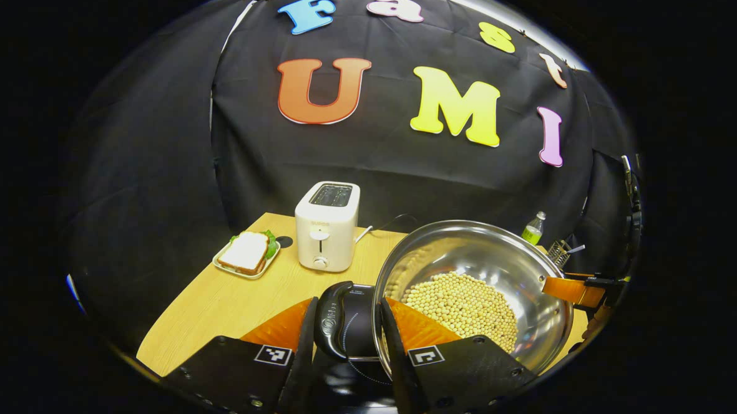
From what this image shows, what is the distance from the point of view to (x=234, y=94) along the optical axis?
46.0cm

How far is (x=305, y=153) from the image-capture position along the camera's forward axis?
1.952 ft

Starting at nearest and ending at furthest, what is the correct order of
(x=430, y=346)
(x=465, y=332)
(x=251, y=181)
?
(x=430, y=346), (x=465, y=332), (x=251, y=181)

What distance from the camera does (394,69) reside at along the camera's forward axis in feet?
1.572

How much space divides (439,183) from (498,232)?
0.415 metres

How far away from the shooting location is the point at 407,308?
119 millimetres

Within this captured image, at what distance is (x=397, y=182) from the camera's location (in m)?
0.636

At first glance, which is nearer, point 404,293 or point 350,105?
point 404,293

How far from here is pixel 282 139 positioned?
56.8 cm

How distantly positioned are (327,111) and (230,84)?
0.394 m

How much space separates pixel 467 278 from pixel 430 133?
1.679 feet

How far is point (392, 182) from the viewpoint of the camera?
638 mm

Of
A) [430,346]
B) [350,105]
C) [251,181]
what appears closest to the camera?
[430,346]

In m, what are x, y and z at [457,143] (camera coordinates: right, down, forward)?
(0.294, -0.236, 0.579)

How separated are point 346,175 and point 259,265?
40.5 centimetres

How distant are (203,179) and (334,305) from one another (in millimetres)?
704

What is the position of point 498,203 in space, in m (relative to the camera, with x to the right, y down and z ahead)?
(0.481, -0.019, 0.626)

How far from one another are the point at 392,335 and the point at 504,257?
0.765 ft

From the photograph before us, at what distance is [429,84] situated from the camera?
0.502 meters

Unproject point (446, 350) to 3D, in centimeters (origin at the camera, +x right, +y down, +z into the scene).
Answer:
(3.7, 7.1, 6.1)

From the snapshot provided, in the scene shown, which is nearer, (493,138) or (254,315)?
(254,315)

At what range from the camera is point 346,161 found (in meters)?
0.611

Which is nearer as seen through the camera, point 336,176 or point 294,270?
point 294,270
